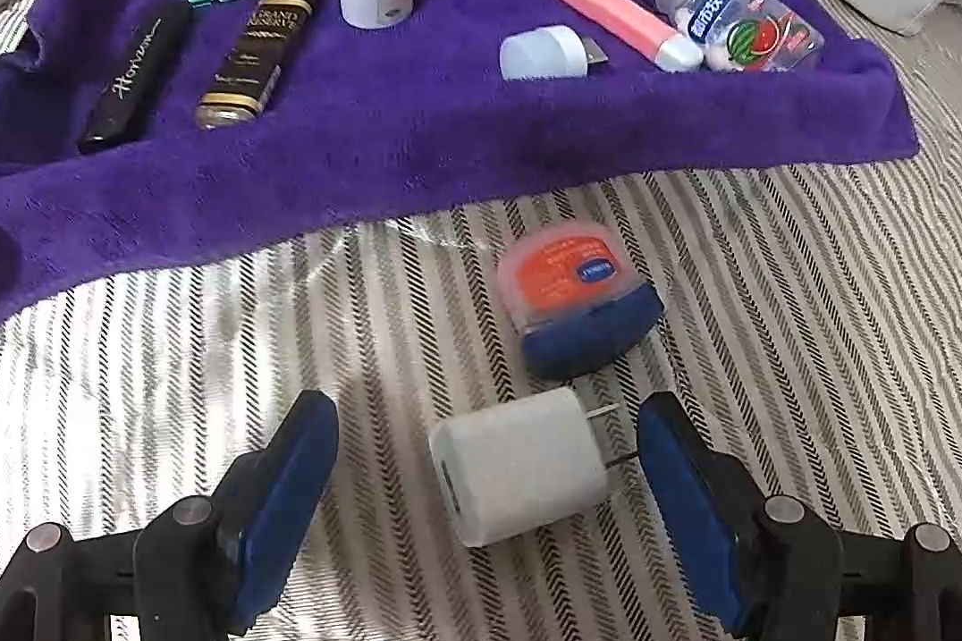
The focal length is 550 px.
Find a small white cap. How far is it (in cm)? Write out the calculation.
Position in the image: (542, 53)
Endpoints: (498, 54), (587, 50)
Apparent size = √((587 − 498)² + (54 − 50)²) = 89 px
True size ≈ 2.8 cm
Depth = focal length × true size ÷ apparent size = 550 × 2.8 ÷ 89 = 17.3 cm
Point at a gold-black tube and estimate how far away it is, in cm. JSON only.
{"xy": [258, 53], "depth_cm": 16.8}
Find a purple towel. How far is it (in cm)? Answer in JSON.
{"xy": [363, 166], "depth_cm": 13.5}
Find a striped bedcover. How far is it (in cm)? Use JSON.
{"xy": [808, 353], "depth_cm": 14.4}
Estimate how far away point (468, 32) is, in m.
0.194
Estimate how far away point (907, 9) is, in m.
0.238
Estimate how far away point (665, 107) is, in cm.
14.7
